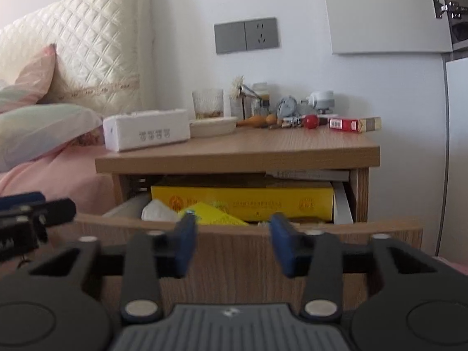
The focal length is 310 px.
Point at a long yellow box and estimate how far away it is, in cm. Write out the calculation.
Location: (255, 197)
Opposite edges: (153, 198), (333, 198)
Size in pixels = 333 - 153 = 180 px
Actual size: about 26.9 cm
Distance from the camera = focal length * actual size / size in pixels = 310 * 26.9 / 180 = 46.3 cm
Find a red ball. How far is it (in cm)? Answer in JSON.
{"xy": [310, 122], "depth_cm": 57.7}
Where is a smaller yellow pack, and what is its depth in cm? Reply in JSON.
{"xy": [207, 214], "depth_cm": 36.4}
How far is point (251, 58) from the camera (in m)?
0.81
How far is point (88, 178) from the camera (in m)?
0.54
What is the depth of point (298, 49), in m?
0.78
